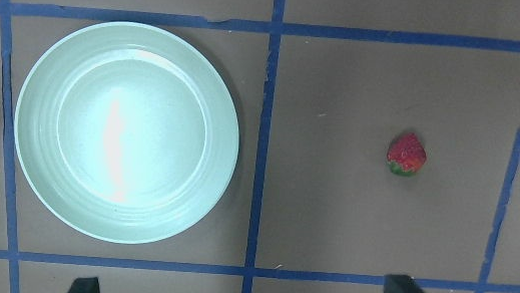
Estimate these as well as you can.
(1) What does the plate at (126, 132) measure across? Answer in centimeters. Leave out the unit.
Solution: 19.6
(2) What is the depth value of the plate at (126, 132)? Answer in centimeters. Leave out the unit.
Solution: 42.9
